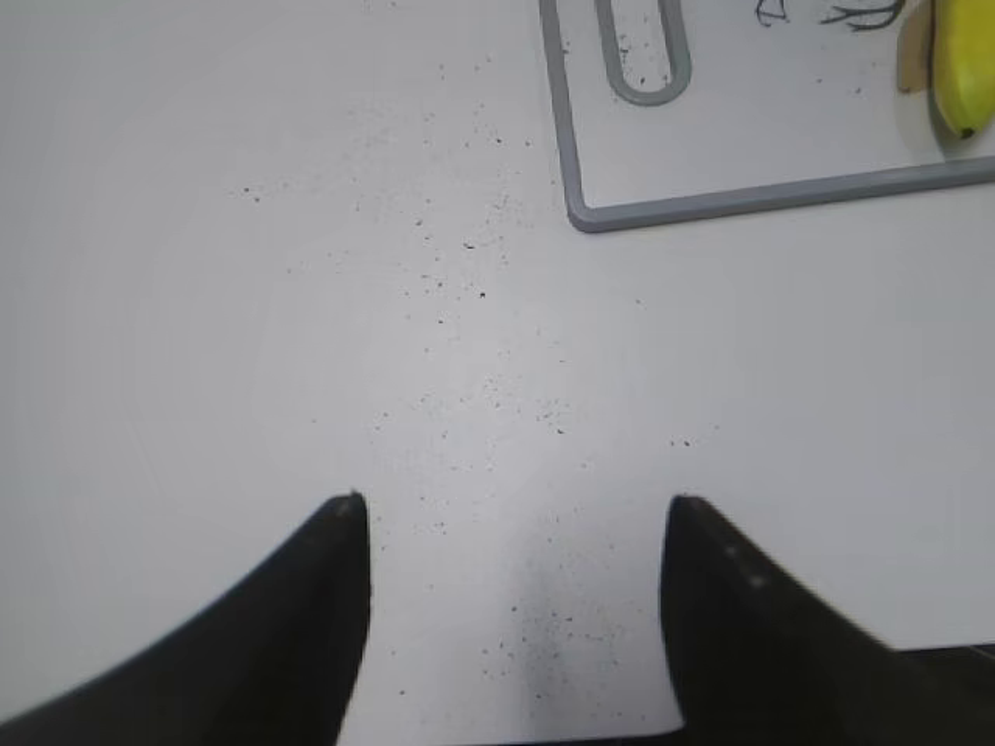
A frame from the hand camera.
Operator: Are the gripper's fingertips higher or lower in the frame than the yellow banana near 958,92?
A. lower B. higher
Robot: A. lower
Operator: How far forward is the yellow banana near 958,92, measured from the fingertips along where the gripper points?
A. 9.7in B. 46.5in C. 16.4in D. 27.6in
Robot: A. 9.7in
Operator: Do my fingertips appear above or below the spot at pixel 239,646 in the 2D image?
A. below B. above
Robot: B. above
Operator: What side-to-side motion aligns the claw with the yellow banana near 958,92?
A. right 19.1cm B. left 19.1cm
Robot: A. right 19.1cm
